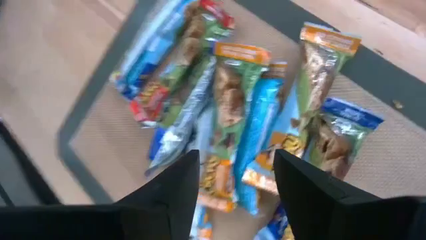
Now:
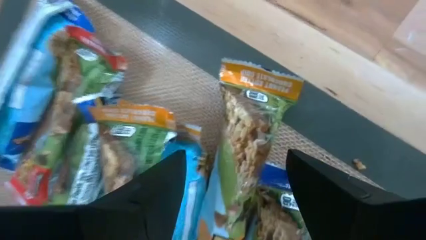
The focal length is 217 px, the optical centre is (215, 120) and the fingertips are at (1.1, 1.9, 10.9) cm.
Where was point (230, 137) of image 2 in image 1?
[308, 70]
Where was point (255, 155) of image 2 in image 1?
[324, 84]
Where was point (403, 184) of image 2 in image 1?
out of view
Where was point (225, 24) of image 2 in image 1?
[306, 6]
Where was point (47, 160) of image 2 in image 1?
[170, 83]
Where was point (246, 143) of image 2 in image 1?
[318, 74]
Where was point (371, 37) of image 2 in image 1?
[412, 15]
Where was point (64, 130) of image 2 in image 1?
[187, 62]
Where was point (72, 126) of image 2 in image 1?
[192, 62]
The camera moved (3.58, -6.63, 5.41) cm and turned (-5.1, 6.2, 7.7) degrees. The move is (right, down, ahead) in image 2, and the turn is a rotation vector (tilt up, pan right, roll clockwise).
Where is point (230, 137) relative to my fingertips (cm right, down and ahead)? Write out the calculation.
Match in image 1: (308, 70)
Lens distortion: small
Corrected for the turn = (308, 70) rotated by (5.1, -6.2, -7.7) degrees = (275, 41)
Disparity in y = 41 - 137 = -96 px
Pixels from centre = 41 - 120 = -79 px
Depth = (focal length * move down - pixels from centre * move ahead) / disparity = (217 * (-6.63) - (-79) * 5.41) / (-96) = (-1438.71 - (-427.39)) / (-96) = -1011.32 / (-96) = 10.5 cm
Right of the camera = (x - centre x) * depth / focal length = (230 - 215) * 10.5 / 217 = 0.7 cm
Down from the camera = (y - centre y) * depth / focal length = (137 - 120) * 10.5 / 217 = 0.8 cm
From the fingertips = (right, down, depth) - fingertips = (0.7, 0.8, 10.5) - (1.1, 1.9, 10.9) = (-0.4, -1.1, -0.4) cm
Between the fingers? maybe
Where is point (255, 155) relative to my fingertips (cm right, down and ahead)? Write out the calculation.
Match in image 1: (324, 84)
Lens distortion: small
Corrected for the turn = (324, 84) rotated by (5.1, -6.2, -7.7) degrees = (291, 53)
Disparity in y = 53 - 155 = -102 px
Pixels from centre = 53 - 120 = -67 px
Depth = (focal length * move down - pixels from centre * move ahead) / disparity = (217 * (-6.63) - (-67) * 5.41) / (-102) = (-1438.71 - (-362.47)) / (-102) = -1076.24 / (-102) = 10.6 cm
Right of the camera = (x - centre x) * depth / focal length = (255 - 215) * 10.6 / 217 = 2.0 cm
Down from the camera = (y - centre y) * depth / focal length = (155 - 120) * 10.6 / 217 = 1.7 cm
From the fingertips = (right, down, depth) - fingertips = (2.0, 1.7, 10.6) - (1.1, 1.9, 10.9) = (0.9, -0.2, -0.3) cm
Between the fingers? yes
